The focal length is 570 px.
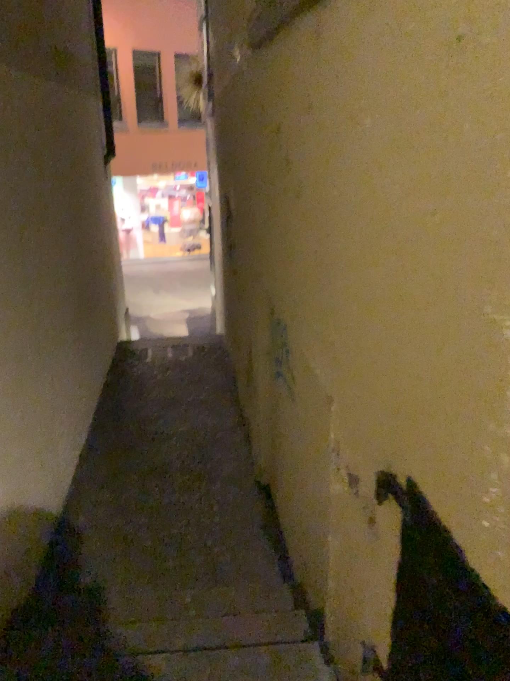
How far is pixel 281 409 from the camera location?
2.97m

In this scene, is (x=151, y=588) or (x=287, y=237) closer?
(x=287, y=237)

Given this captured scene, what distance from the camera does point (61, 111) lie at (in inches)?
176

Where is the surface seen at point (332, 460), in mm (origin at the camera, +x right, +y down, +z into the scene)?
(243, 395, 1765)

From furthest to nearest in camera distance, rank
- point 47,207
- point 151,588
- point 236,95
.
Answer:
point 47,207, point 236,95, point 151,588

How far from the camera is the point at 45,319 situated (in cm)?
358

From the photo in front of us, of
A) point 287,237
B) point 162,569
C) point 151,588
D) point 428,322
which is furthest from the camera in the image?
point 162,569

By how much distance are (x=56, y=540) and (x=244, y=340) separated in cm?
222

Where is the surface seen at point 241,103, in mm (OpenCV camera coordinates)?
(-69, -1306, 3240)

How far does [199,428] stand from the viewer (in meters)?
4.70

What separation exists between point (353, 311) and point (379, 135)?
0.46 metres

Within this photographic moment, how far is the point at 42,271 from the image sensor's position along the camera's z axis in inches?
141

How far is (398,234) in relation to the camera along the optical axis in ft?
3.69

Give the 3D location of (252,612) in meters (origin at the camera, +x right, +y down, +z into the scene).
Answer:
(-0.01, 1.15, 2.36)

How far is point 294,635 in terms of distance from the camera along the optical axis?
6.84ft

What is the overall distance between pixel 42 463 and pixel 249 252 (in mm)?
1823

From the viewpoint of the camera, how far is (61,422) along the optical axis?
3.84 meters

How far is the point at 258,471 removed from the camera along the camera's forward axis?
12.7 feet

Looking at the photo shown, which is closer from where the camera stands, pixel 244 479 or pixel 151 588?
pixel 151 588

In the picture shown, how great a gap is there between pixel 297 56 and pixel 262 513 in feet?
8.73

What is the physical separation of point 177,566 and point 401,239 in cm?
248

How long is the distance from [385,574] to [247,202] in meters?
2.79
